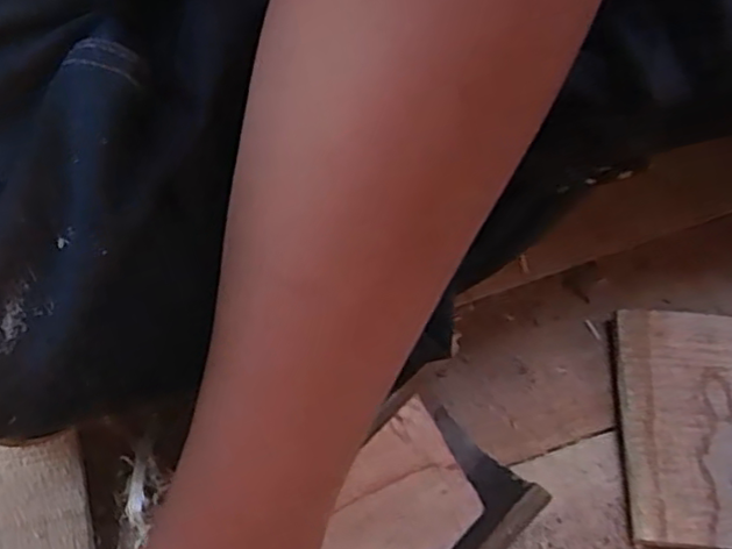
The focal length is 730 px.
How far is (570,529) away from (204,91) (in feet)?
0.886

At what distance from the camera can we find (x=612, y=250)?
429 millimetres

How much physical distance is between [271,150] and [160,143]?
0.035 meters

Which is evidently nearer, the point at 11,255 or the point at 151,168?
the point at 11,255

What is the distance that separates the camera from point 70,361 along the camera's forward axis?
0.670 feet

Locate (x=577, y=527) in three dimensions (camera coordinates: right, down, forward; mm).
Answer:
(97, 121, 368)

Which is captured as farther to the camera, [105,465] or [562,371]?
[562,371]

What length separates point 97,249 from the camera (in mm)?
196

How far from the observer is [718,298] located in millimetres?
429

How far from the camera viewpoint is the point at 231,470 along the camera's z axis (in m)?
0.194

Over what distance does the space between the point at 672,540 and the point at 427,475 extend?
5.09 inches

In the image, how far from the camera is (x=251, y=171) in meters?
0.209

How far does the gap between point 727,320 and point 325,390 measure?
28.9cm

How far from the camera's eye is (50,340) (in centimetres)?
19.6

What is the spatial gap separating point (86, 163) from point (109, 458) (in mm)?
185

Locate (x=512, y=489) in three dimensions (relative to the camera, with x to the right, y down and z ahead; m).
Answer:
(0.063, 0.096, 0.341)

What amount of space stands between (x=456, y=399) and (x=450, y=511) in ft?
0.269

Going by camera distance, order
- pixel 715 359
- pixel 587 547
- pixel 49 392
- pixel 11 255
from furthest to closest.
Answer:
1. pixel 715 359
2. pixel 587 547
3. pixel 49 392
4. pixel 11 255

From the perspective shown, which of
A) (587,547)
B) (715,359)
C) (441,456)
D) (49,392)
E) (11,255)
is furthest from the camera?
(715,359)

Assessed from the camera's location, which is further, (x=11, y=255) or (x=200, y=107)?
(x=200, y=107)

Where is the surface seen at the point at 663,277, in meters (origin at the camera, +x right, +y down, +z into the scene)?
(0.151, 0.003, 0.425)

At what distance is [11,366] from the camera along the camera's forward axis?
19.0 centimetres

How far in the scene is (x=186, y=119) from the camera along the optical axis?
217mm
